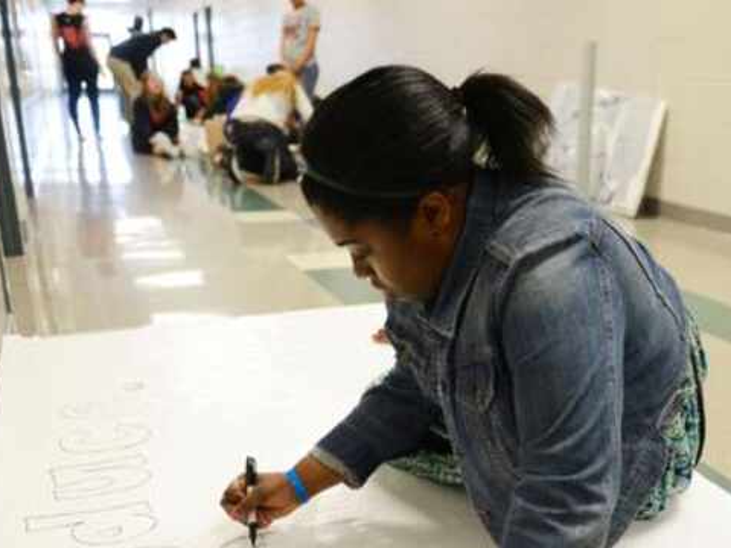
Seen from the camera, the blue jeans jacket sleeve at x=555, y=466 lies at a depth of 1.36 m.
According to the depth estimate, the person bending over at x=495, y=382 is 1.45 m from the camera.
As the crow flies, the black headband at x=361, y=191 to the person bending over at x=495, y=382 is 0.28 m.
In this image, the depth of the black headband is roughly 1.31 m.
